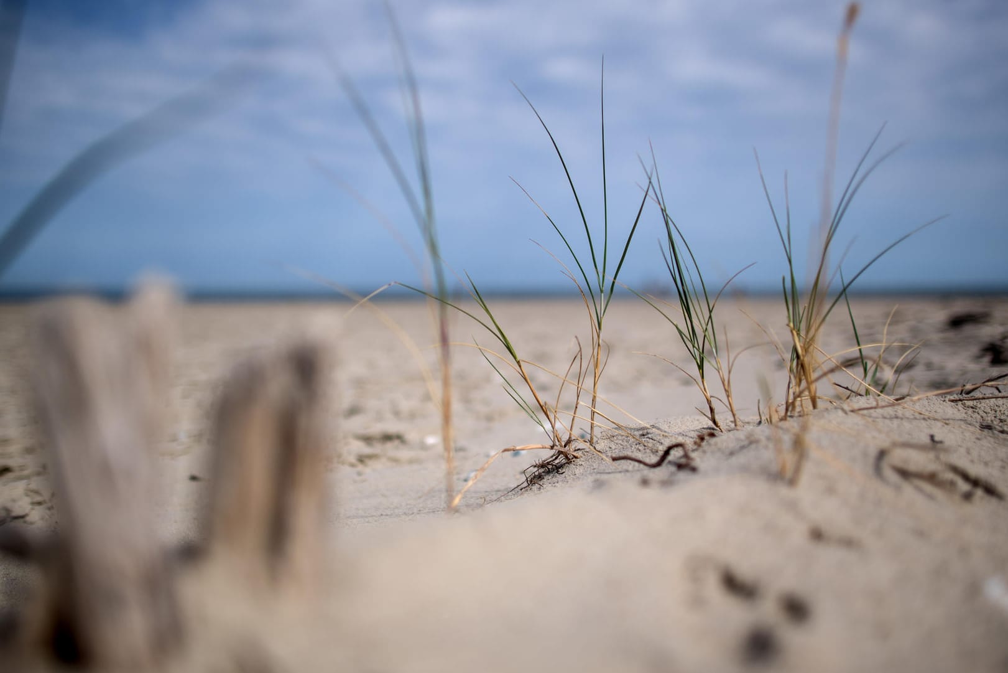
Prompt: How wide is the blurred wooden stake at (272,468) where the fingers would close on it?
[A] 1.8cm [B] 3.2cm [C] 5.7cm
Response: C

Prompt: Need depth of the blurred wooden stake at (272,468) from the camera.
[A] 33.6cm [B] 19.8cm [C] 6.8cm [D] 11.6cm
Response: A

